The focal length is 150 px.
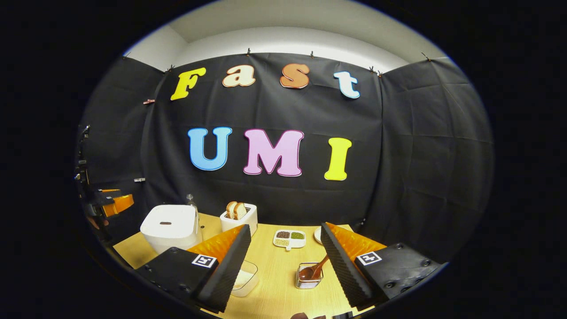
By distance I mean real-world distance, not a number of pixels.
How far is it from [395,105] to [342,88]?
440mm

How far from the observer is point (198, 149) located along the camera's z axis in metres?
0.83

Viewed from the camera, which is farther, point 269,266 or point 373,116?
point 373,116

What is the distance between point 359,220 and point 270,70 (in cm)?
142.0

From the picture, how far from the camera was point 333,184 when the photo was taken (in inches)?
34.06

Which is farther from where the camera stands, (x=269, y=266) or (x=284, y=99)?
(x=284, y=99)

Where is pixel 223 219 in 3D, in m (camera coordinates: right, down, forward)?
(-0.268, 0.285, 0.533)

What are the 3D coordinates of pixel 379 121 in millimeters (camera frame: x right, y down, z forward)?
(726, -357, 861)

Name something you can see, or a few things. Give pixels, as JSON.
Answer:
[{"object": "rice cooker", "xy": [170, 226]}, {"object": "wire chopstick holder", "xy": [309, 280]}, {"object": "yellow table", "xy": [279, 283]}]

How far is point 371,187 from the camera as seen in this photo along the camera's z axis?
2.907 ft

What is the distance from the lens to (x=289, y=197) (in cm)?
86.2

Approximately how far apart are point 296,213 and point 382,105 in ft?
3.77

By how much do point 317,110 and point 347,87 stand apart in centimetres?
34.5

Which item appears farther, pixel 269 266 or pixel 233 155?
pixel 233 155

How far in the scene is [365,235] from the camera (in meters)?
0.85

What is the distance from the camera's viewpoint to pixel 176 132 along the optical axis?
0.80 meters

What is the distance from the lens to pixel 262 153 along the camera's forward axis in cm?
83.6

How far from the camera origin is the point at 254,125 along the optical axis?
837 mm
